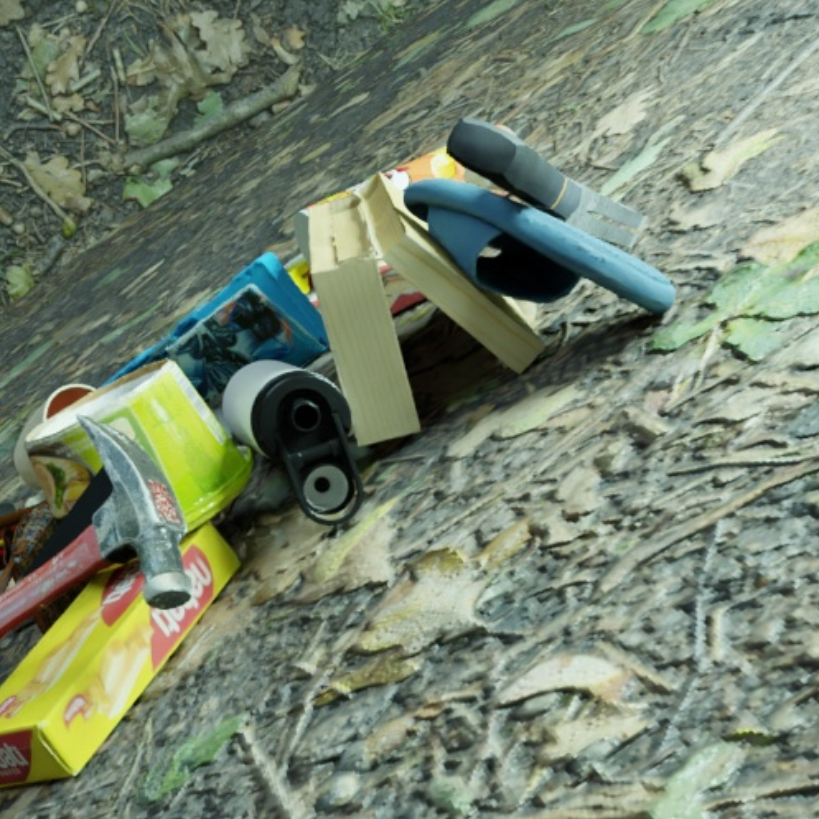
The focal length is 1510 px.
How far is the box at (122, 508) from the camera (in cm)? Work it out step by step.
Edge pixels: (168, 363), (168, 615)
Physical span parallel to the image plane ≈ 19.8 cm
Apparent span = 615 - 363 = 252 px
Distance = focal length × physical span / apparent span = 1510 × 19.8 / 252 = 118.6 cm
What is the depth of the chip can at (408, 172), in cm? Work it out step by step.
Edge pixels: (298, 258), (480, 177)
Physical span parallel to the image plane ≈ 17.8 cm
Apparent span = √((480 - 298)² + (258 - 177)²) = 199 px
Distance = focal length × physical span / apparent span = 1510 × 17.8 / 199 = 135.1 cm
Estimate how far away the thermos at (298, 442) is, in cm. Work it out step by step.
Edge pixels: (234, 372), (358, 505)
Physical span parallel to the image plane ≈ 12.6 cm
Apparent span = √((358 - 234)² + (505 - 372)²) = 182 px
Distance = focal length × physical span / apparent span = 1510 × 12.6 / 182 = 104.5 cm
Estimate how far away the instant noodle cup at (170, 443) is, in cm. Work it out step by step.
Edge pixels: (52, 511), (218, 417)
Physical span parallel to the image plane ≈ 12.9 cm
Apparent span = √((218 - 52)² + (511 - 417)²) = 191 px
Distance = focal length × physical span / apparent span = 1510 × 12.9 / 191 = 102.0 cm
